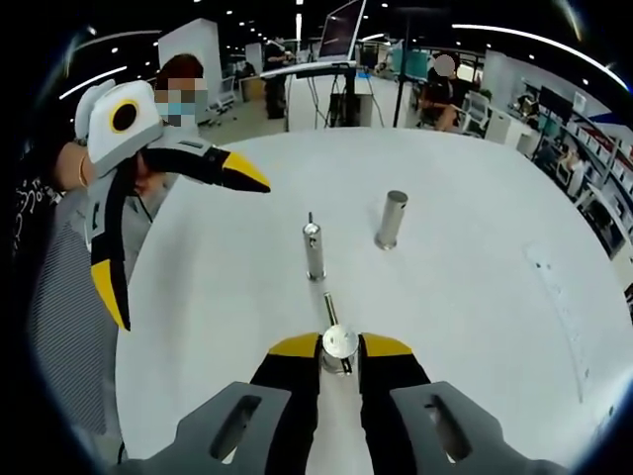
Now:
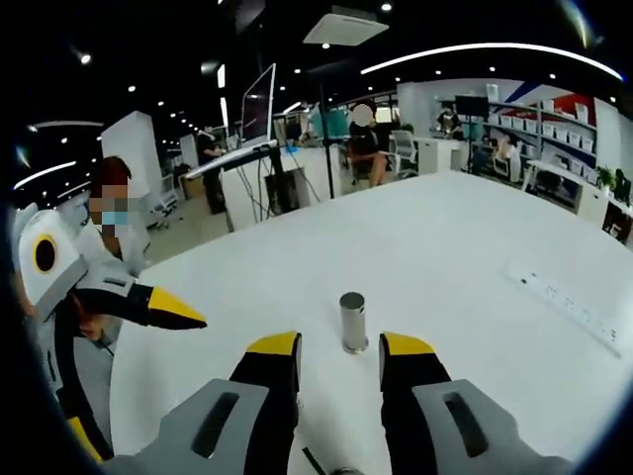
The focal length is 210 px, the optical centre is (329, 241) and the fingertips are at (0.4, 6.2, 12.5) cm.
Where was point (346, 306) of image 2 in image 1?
[391, 198]
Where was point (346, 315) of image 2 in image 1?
[388, 207]
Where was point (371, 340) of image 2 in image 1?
[398, 244]
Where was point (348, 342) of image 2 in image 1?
[380, 236]
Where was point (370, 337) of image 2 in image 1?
[398, 241]
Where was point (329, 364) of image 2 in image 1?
[357, 255]
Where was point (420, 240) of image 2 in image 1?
[466, 188]
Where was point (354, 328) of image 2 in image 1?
[390, 223]
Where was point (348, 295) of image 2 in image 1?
[394, 192]
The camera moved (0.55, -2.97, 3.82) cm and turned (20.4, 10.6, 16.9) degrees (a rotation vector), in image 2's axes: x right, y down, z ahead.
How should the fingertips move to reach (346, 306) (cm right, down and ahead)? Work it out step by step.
In image 1: (391, 198)
Lens distortion: too large to triangulate
Estimated depth ≈ 15.0 cm
Right of the camera ≈ 1.2 cm
Down from the camera ≈ 4.8 cm
From the fingertips = (right, down, depth) - fingertips = (1.2, 4.8, 15.0) - (0.4, 6.2, 12.5) = (0.8, -1.4, 2.5) cm
Would closing now pinch that exact spot? no
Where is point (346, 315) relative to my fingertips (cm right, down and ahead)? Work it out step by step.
In image 1: (388, 207)
Lens distortion: too large to triangulate
Estimated depth ≈ 15.1 cm
Right of the camera ≈ 1.3 cm
Down from the camera ≈ 5.5 cm
From the fingertips = (right, down, depth) - fingertips = (1.3, 5.5, 15.1) - (0.4, 6.2, 12.5) = (0.9, -0.7, 2.6) cm
Would closing now pinch that exact spot? no
